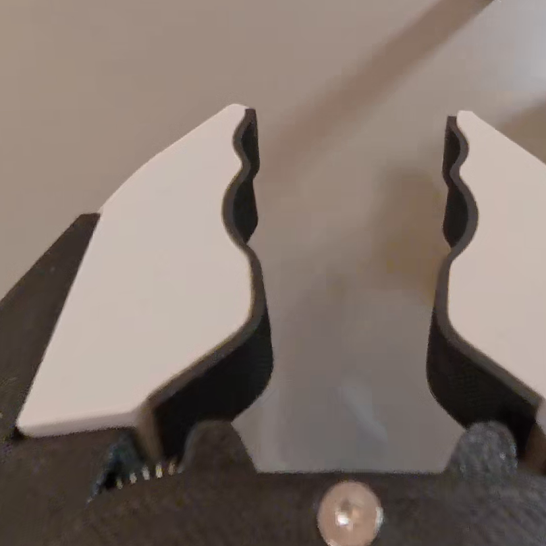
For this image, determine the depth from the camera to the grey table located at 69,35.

8.9 inches.

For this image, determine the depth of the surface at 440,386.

3.1 inches.

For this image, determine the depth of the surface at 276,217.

7.8 inches.

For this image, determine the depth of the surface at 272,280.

7.5 inches.

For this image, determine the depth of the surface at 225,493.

2.3 inches.

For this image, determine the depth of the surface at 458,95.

8.1 inches.

